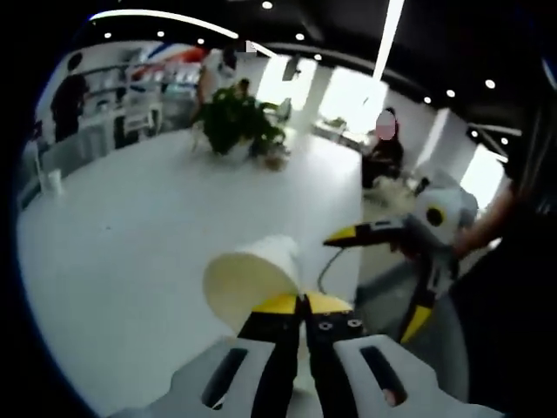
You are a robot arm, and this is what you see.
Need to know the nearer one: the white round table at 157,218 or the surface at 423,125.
the white round table at 157,218

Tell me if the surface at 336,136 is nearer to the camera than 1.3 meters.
no

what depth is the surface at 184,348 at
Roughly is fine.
18 centimeters

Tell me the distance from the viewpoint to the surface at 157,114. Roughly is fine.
174 centimeters

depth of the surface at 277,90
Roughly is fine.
451 centimeters

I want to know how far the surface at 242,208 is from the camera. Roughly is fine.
50 centimeters

